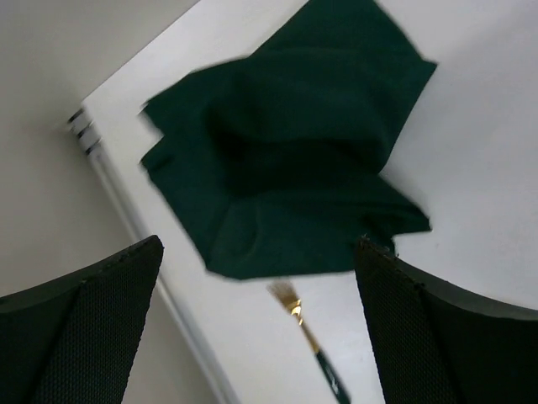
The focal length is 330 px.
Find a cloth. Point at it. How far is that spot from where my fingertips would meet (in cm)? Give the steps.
Where the fingertips would meet: at (255, 242), depth ≈ 14.9 cm
Cloth: at (271, 153), depth ≈ 31.7 cm
Forward = object depth − fingertip depth = 31.7 − 14.9 = 16.8 cm
Right of the fingertips ≈ 0.9 cm
Down from the fingertips ≈ -6.6 cm
Total distance = √(forward² + right² + down²) = √(16.8² + 0.9² + (-6.6)²) = 18.1 cm
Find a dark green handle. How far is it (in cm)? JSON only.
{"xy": [337, 386], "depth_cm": 42.9}
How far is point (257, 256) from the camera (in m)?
0.40
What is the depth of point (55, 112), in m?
0.48
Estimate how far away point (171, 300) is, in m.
0.49
